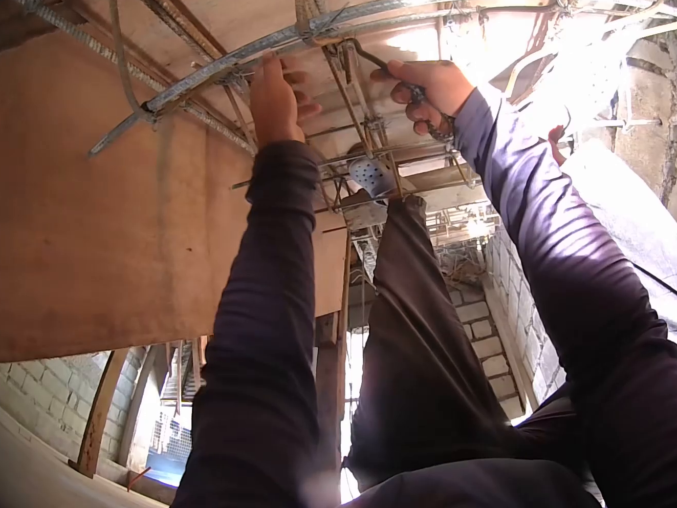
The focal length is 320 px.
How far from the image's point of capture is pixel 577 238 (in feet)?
0.676

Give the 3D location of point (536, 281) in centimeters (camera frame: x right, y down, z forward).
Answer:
(18.0, 2.7, 24.7)

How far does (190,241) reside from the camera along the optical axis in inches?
18.07

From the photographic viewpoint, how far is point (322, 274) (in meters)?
1.209

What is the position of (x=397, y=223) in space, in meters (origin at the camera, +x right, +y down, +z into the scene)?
(0.152, -0.079, 0.808)

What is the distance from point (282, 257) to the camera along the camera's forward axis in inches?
11.52

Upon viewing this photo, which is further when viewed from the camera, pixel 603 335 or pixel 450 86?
pixel 450 86

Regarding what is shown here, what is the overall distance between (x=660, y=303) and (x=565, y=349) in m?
0.127

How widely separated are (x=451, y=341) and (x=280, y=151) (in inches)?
15.66

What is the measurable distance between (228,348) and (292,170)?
7.24 inches

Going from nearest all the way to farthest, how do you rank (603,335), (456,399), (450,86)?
1. (603,335)
2. (450,86)
3. (456,399)

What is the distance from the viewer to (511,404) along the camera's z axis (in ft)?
6.032

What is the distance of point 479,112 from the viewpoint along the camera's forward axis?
9.85 inches

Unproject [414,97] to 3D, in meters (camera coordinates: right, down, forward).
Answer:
(0.078, -0.170, 0.304)

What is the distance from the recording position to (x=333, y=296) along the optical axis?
45.34 inches

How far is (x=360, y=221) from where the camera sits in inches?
41.58

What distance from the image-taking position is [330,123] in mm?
693

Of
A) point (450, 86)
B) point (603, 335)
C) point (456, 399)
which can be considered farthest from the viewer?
point (456, 399)

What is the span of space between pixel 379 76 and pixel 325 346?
857 mm

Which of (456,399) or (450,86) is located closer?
(450,86)

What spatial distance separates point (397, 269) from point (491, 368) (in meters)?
2.162

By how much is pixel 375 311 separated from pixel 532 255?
387 millimetres
